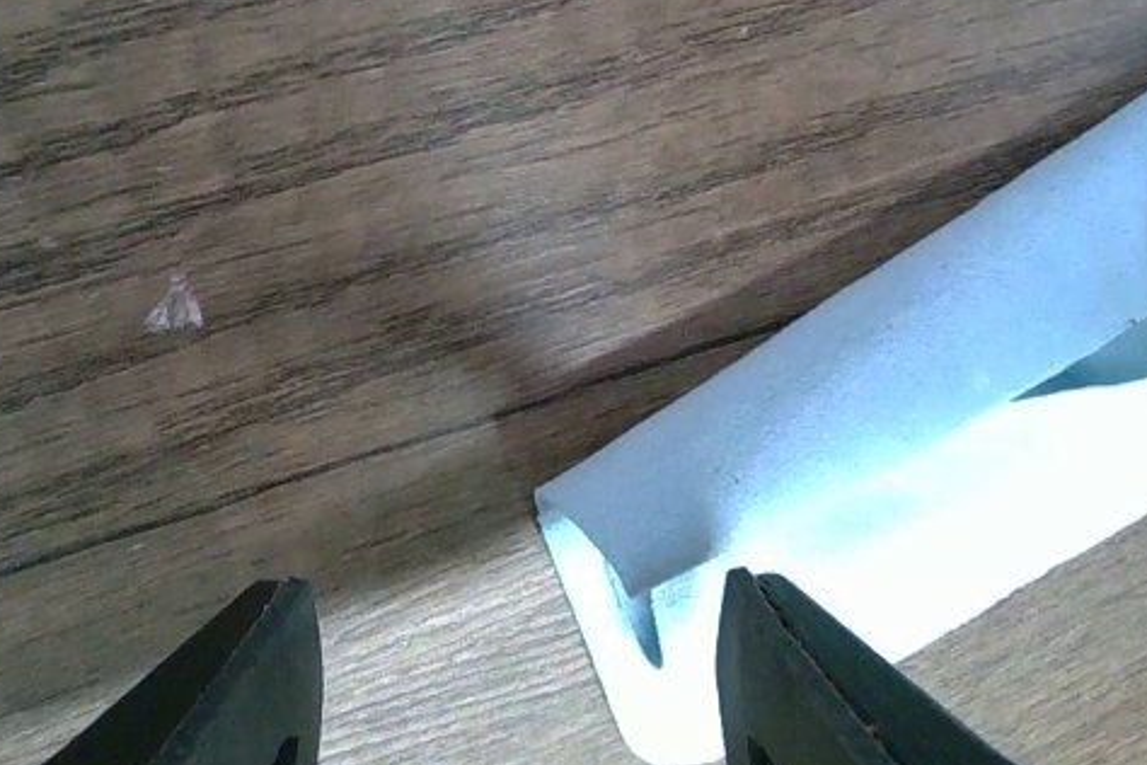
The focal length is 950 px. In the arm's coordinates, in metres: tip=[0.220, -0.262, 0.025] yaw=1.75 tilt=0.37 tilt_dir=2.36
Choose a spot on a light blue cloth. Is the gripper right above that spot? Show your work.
Light blue cloth: at (940, 354)
Going straight down, the gripper lands at: (474, 548)
Error right in the picture: about 0.053 m
Error up in the picture: about 0.023 m
Picture right, in the arm's axes = (cos(yaw), sin(yaw)) = (cos(1.75), sin(1.75)) = (-0.178, 0.984)
Picture up, in the arm's axes = (-sin(yaw), cos(yaw)) = (-0.984, -0.178)
Move = error right * picture right + error up * picture up = 0.053 * (-0.178, 0.984) + 0.023 * (-0.984, -0.178) = (-0.032, 0.048) m
Goal = tip + move = (0.220, -0.262) + (-0.032, 0.048) = (0.188, -0.214) m
Length of the move = sqrt((-0.032)^2 + 0.048^2) = 0.058 m
Lined up (within 0.02 m)? 0.058 >= 0.02, so no
